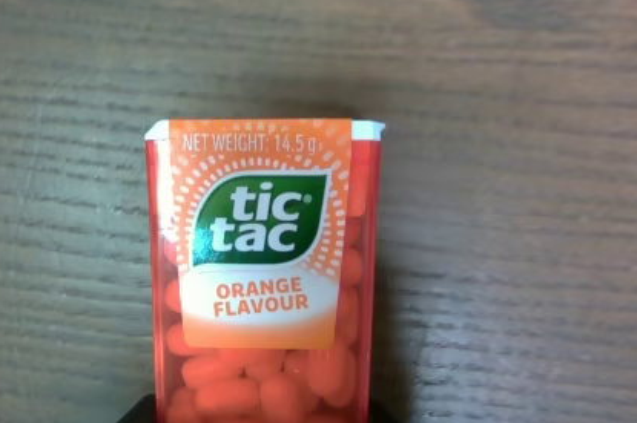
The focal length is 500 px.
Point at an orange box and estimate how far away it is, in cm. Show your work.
Position in the image: (264, 183)
Edge pixels: (154, 307), (372, 307)
Apparent size = 372 - 154 = 218 px
Real size ≈ 3.4 cm
Distance = focal length * real size / apparent size = 500 * 3.4 / 218 = 7.8 cm
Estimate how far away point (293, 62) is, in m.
0.092
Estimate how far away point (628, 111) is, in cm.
9.1
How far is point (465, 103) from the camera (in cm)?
9.2
